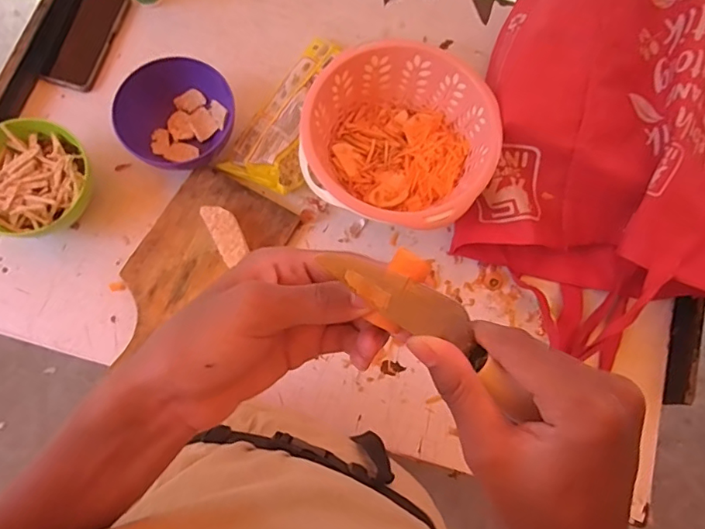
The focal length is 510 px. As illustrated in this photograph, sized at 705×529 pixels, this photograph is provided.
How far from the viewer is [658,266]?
59.6 centimetres

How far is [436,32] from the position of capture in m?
0.785

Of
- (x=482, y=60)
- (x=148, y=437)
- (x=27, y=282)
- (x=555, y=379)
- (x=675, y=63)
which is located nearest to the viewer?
(x=555, y=379)

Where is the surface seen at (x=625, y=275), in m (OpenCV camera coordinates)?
(0.356, 0.015, 0.665)

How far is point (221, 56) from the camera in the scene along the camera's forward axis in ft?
2.490

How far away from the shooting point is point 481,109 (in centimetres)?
65.8

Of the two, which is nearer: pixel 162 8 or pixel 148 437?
pixel 148 437

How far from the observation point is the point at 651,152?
2.102ft

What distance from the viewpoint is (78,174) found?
2.112ft

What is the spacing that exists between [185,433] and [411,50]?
574 mm

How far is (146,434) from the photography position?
244 mm

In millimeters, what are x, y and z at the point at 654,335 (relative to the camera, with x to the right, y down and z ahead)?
(400, 94, 675)

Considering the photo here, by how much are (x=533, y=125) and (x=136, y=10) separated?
0.603m

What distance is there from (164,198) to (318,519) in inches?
19.85

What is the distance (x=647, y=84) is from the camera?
64.4cm

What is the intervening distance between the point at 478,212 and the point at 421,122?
151mm

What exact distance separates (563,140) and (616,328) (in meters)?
0.235

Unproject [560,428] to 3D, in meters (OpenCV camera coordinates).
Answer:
(0.087, 0.069, 0.213)

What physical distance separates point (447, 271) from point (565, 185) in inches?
7.28

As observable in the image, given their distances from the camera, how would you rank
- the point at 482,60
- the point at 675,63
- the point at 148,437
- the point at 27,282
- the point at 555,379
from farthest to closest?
1. the point at 482,60
2. the point at 27,282
3. the point at 675,63
4. the point at 148,437
5. the point at 555,379

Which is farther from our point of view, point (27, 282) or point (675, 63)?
point (27, 282)

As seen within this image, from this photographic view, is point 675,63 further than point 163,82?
No

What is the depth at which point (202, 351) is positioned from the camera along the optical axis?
22.0cm
